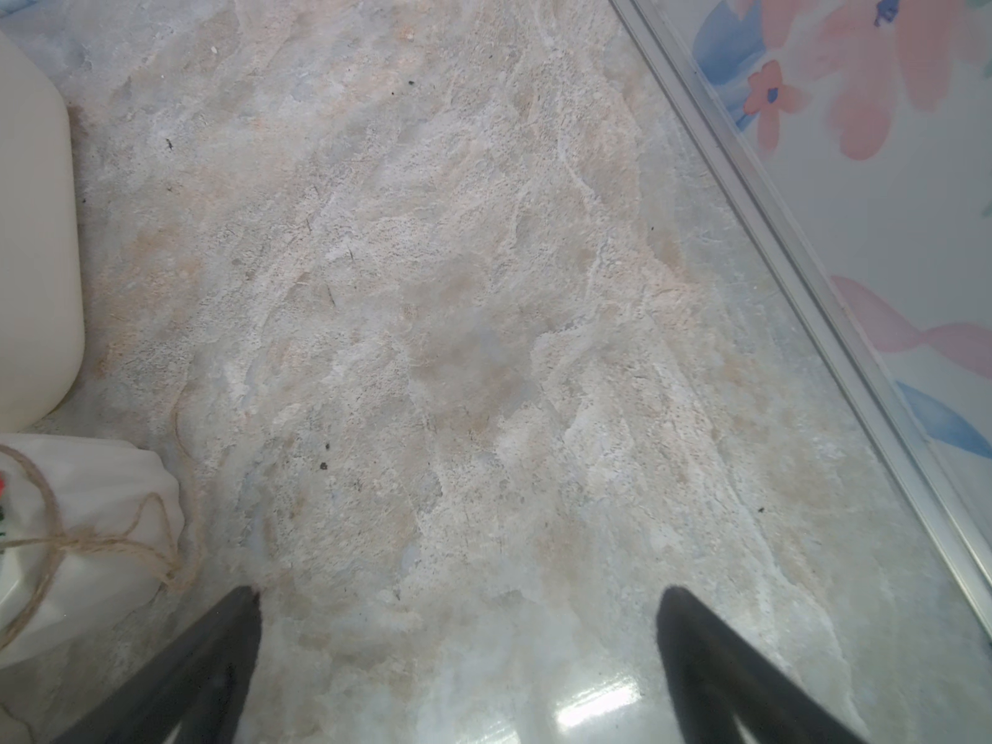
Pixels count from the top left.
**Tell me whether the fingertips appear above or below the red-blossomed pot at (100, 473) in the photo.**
The fingertips appear below the red-blossomed pot at (100, 473) in the photo.

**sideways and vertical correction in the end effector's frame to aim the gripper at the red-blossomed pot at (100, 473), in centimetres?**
Go 18.2 cm left and 4.6 cm down.

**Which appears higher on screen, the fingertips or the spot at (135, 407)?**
The spot at (135, 407) is higher in the 2D image.

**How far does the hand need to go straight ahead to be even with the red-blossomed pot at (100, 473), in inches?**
Still 3.9 in.

